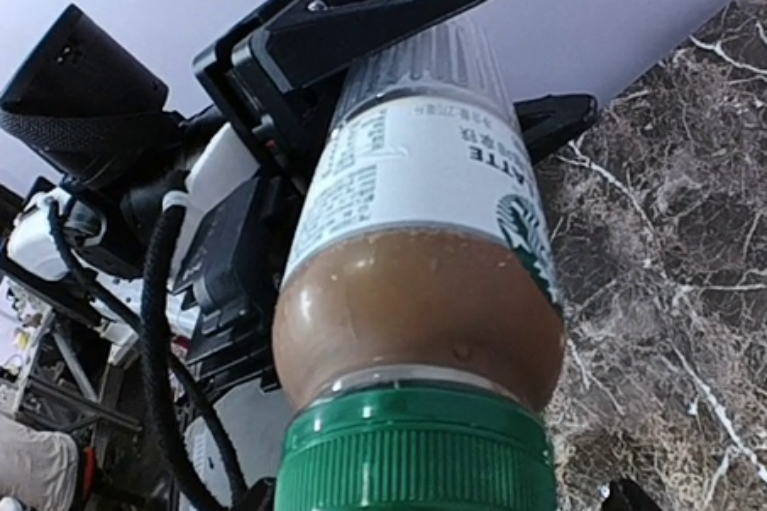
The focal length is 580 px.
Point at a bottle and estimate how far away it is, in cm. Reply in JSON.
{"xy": [417, 329], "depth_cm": 8.1}
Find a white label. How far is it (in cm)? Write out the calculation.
Location: (420, 159)
Edge pixels: (314, 180), (539, 206)
Apparent span = √((539 − 314)² + (206 − 180)²) = 226 px
Actual span ≈ 4.5 cm
Depth = focal length × actual span / apparent span = 580 × 4.5 / 226 = 11.5 cm
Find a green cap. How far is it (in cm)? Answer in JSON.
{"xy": [417, 489], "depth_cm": 6.3}
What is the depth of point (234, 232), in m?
0.128
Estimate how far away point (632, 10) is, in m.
0.541
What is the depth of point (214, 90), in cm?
16.8
